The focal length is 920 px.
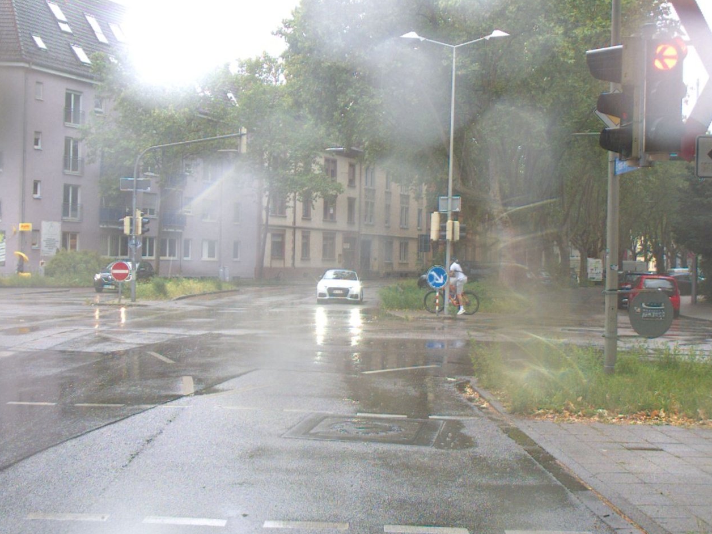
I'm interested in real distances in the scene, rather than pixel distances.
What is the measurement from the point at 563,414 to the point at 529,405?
345mm

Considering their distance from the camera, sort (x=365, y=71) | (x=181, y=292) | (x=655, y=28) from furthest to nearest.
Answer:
(x=181, y=292) → (x=365, y=71) → (x=655, y=28)

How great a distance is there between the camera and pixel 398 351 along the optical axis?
27700 mm

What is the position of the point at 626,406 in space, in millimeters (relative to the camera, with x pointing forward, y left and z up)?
(9468, -2771, -1361)

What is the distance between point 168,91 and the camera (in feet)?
181

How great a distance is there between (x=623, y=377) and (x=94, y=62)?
4956 cm

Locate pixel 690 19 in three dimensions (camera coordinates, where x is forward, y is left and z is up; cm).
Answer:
(704, -256, 180)

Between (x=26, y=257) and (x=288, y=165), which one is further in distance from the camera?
(x=288, y=165)

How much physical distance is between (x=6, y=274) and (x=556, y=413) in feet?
158

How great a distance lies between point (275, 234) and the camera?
75165mm

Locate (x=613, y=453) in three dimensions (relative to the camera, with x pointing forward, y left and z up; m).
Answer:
(7.44, -2.07, -1.43)

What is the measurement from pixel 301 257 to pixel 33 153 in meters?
29.6

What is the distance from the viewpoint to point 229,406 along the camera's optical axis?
29.8 feet

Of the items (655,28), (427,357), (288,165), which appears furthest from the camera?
(288,165)

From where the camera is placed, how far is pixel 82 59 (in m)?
57.4

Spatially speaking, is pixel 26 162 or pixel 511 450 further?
pixel 26 162

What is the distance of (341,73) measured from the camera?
34518 millimetres

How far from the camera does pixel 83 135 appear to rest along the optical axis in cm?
5147

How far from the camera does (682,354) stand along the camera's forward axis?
1185cm

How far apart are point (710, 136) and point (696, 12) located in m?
0.92

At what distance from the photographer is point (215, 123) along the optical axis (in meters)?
56.6

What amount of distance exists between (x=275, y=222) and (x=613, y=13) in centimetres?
6796

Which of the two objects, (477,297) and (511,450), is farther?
(477,297)
